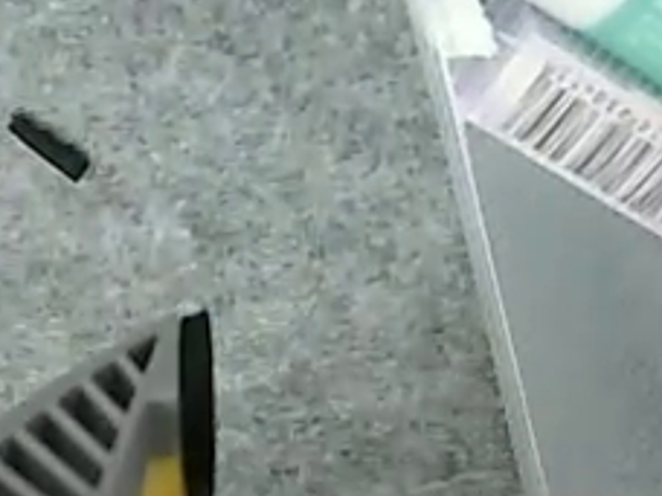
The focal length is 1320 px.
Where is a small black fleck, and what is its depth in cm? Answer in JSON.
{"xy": [53, 146], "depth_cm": 18.7}
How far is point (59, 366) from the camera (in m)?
0.207
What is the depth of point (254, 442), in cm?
21.5
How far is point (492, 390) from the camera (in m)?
0.209
